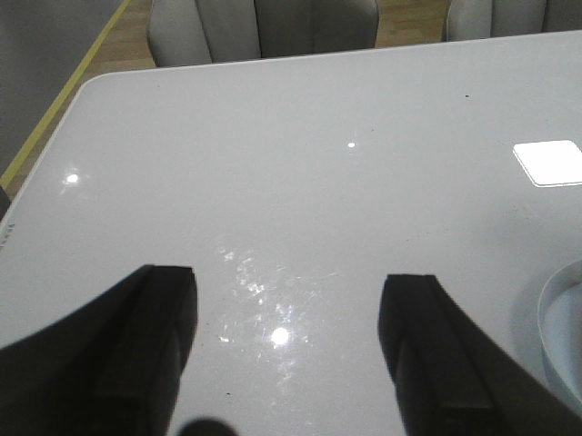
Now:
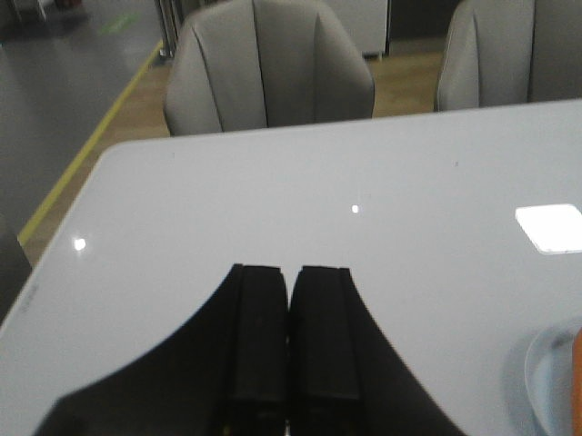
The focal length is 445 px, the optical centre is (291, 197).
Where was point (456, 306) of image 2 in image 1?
[463, 246]
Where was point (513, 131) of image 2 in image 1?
[528, 60]
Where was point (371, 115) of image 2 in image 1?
[374, 45]
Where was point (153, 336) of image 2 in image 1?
hidden
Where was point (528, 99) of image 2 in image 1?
[543, 27]
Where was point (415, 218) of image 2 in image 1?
[420, 153]
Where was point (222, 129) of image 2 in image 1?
[212, 60]
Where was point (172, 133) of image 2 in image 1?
[157, 64]
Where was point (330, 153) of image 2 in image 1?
[329, 85]
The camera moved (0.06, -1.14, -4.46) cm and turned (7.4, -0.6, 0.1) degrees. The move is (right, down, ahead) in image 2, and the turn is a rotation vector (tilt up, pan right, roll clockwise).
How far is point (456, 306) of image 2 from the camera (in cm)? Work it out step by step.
Match in image 1: (463, 246)
Lens distortion: small
With the camera's turn undone = (463, 246) rotated by (-7.4, 0.6, -0.1) degrees = (473, 305)
Disparity in x = 473 - 456 = 17 px
Pixels from centre = 473 - 291 = 182 px
Depth = (focal length × move right - pixels from centre × move ahead) / disparity = (445 × 0.06 - 182 × (-4.46)) / 17 = (26.7 - (-811.72)) / 17 = 838.42 / 17 = 49.3 cm
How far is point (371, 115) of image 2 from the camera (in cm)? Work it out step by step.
Match in image 1: (374, 45)
Lens distortion: small
With the camera's turn undone = (374, 45) rotated by (-7.4, 0.6, -0.1) degrees = (376, 106)
Disparity in y = 106 - 115 = -9 px, too small to triangulate
Depth ≈ 104.7 cm
